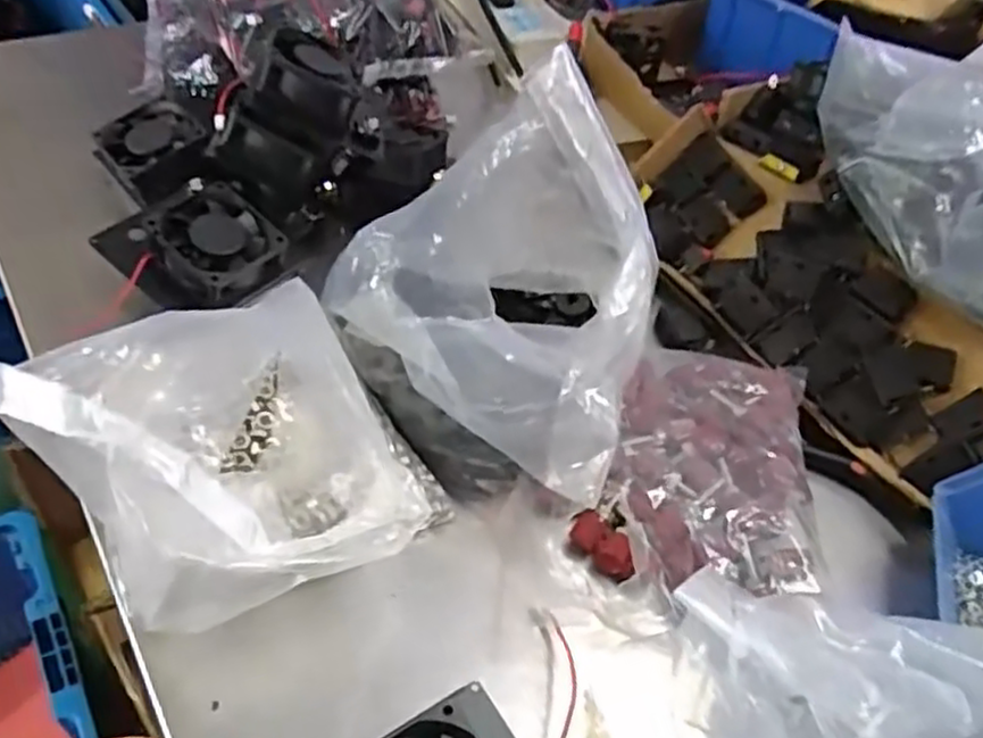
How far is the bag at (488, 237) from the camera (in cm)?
39.2
